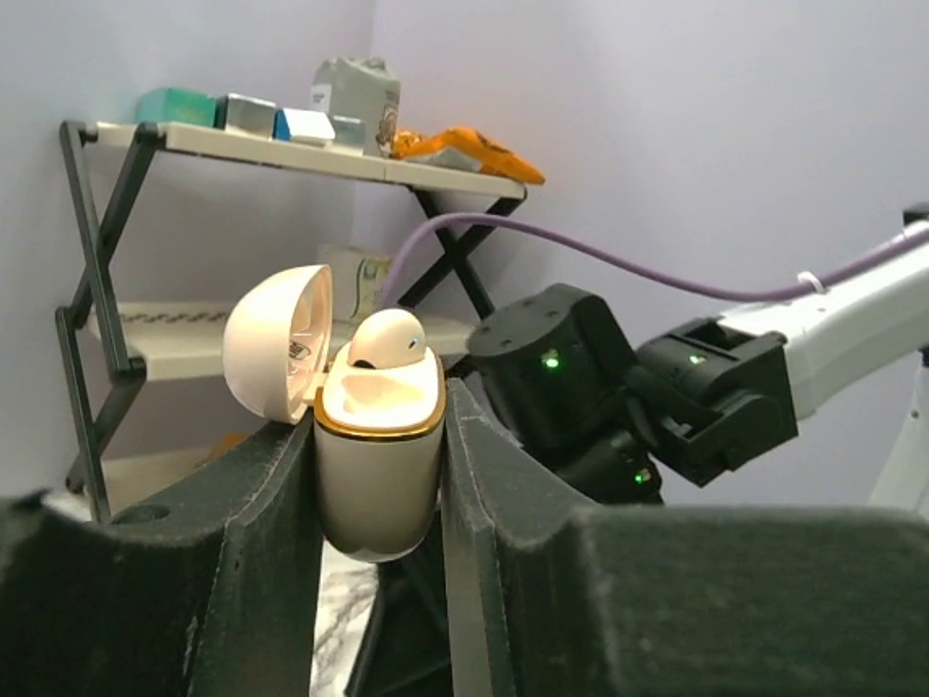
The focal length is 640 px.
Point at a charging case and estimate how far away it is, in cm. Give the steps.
Position in the image: (378, 416)
Edge pixels: (272, 277), (431, 521)
Span in pixels = √((431 - 272)² + (521 - 277)²) = 291 px
True span ≈ 5.1 cm
Depth = focal length × true span / span in pixels = 640 × 5.1 / 291 = 11.2 cm
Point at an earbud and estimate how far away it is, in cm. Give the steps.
Position in the image: (388, 339)
Edge pixels: (352, 338), (423, 338)
Span in pixels = 423 - 352 = 71 px
True span ≈ 1.4 cm
Depth = focal length × true span / span in pixels = 640 × 1.4 / 71 = 12.6 cm
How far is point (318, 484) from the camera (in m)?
0.110
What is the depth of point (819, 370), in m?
0.339
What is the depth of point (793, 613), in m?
0.030
